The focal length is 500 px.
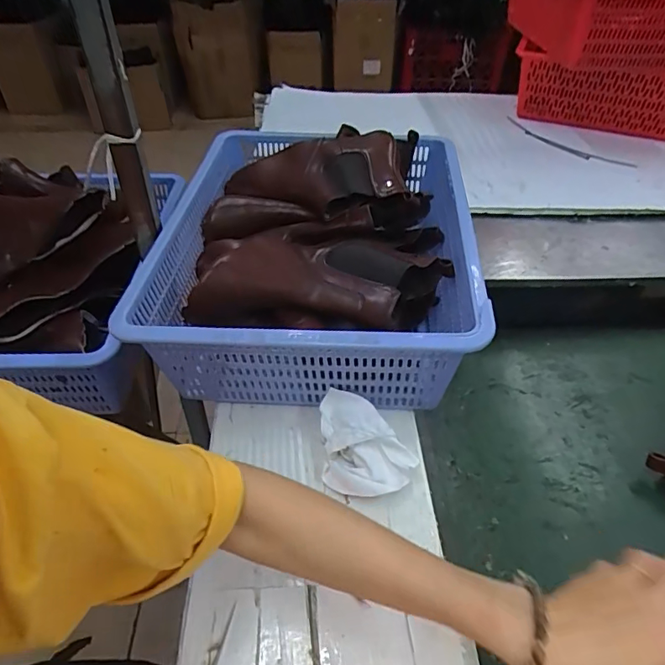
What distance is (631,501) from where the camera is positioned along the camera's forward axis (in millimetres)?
551

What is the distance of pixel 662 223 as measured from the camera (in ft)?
2.907

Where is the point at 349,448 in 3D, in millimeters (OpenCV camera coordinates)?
(18, 121, 516)

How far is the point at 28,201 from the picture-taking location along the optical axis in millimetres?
759

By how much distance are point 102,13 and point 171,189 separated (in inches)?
16.02

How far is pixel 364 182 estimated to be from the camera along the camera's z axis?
2.144 feet

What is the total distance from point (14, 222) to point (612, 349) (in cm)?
91.3

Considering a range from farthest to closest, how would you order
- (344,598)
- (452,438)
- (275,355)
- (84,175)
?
1. (84,175)
2. (452,438)
3. (275,355)
4. (344,598)

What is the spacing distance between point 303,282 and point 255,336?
10.0 centimetres

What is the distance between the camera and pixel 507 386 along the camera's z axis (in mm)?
662

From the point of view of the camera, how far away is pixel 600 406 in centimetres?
64.8

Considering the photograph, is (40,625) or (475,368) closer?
(40,625)

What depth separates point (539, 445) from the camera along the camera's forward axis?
593 millimetres

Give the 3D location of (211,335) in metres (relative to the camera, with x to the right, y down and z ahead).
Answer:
(-0.115, 0.003, 0.471)

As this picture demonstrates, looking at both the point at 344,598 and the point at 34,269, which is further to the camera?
the point at 34,269

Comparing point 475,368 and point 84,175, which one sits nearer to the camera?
point 475,368

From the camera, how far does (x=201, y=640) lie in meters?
0.412

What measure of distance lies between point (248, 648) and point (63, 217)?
0.670 metres

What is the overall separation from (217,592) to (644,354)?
0.654 meters

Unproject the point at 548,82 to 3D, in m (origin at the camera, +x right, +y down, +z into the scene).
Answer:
(0.488, -0.564, 1.120)

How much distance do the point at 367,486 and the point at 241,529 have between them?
0.156 meters

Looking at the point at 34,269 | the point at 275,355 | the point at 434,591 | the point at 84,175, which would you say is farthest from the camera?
the point at 84,175

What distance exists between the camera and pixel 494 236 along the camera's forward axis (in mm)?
860
